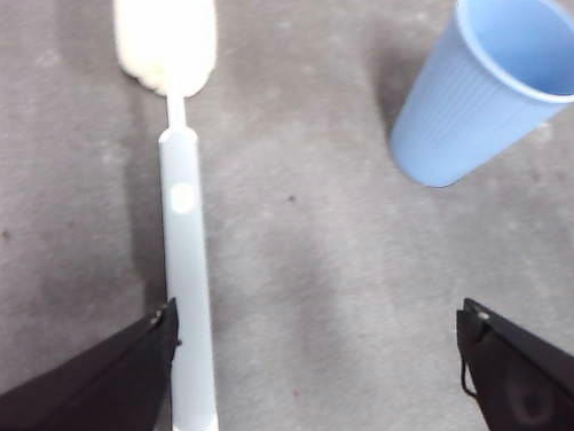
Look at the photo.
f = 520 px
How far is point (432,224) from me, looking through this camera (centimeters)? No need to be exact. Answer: 33 centimeters.
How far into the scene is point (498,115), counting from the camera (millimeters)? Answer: 261 millimeters.
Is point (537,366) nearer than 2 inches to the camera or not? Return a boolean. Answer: False
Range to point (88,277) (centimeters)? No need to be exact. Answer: 26 centimeters.
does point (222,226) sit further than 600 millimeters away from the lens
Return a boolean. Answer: False
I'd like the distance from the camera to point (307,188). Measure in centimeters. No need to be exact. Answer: 31 centimeters.
